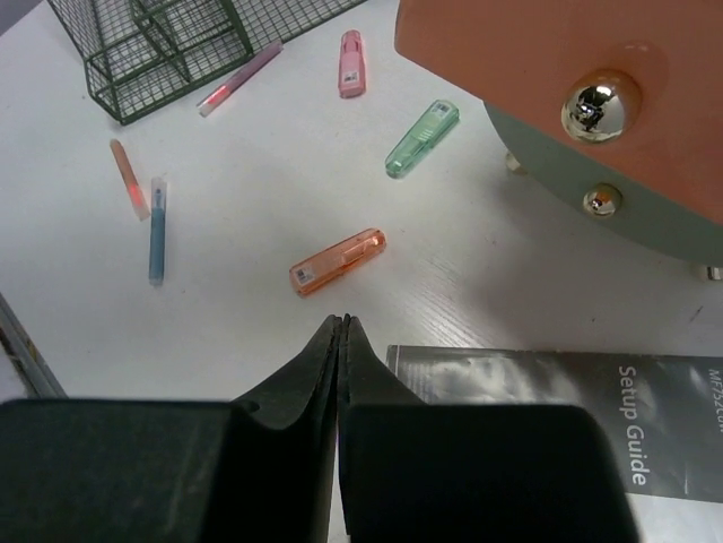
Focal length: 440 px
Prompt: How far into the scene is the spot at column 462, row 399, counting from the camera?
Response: 30.3 cm

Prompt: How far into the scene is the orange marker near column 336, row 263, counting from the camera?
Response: 36.3 cm

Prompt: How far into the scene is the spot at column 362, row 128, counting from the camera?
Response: 42.6 cm

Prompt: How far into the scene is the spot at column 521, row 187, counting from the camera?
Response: 36.4 cm

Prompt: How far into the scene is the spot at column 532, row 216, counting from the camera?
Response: 35.2 cm

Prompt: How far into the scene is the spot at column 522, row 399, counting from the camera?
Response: 29.5 cm

